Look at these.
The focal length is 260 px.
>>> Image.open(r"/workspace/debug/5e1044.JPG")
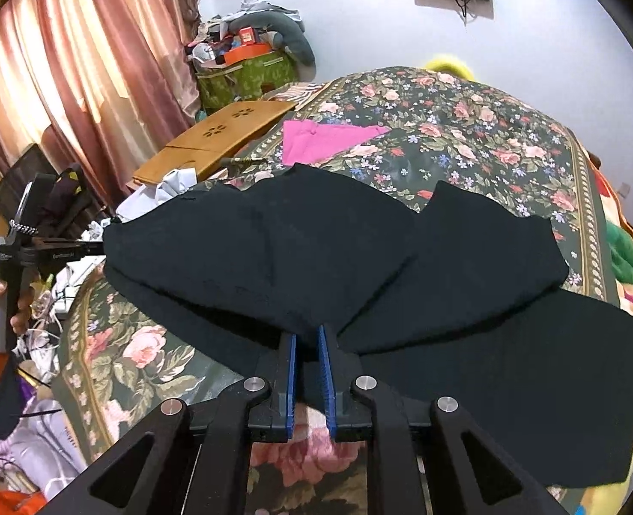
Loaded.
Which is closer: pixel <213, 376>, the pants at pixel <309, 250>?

pixel <213, 376>

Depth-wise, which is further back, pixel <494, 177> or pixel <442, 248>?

pixel <494, 177>

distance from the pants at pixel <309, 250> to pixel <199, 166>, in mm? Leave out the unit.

545

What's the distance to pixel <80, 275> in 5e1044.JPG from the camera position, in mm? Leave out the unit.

555

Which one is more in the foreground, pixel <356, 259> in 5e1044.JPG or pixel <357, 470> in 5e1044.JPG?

pixel <357, 470> in 5e1044.JPG

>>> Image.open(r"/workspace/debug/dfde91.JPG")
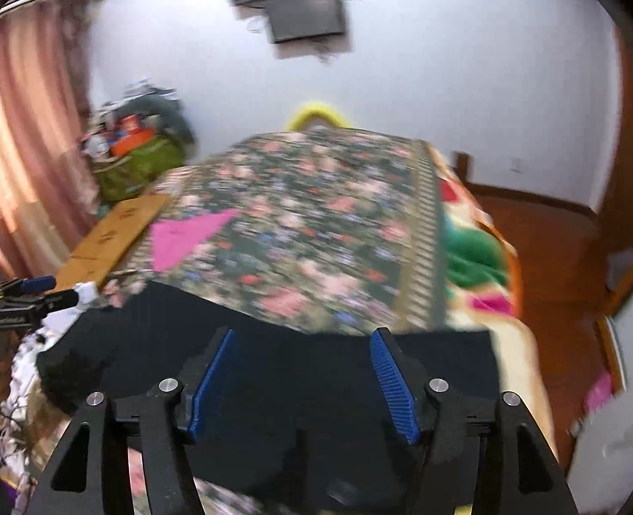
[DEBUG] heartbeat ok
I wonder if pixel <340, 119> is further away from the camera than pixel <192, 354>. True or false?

True.

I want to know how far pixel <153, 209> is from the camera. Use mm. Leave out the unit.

782

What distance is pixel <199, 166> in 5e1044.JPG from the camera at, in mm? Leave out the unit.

591

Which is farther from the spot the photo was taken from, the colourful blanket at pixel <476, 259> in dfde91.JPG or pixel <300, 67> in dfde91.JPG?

pixel <300, 67> in dfde91.JPG

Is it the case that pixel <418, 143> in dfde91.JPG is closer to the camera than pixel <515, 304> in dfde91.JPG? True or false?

False.

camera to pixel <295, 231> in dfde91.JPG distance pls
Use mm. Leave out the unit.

465

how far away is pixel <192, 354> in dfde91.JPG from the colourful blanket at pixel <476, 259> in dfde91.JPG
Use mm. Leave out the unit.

400

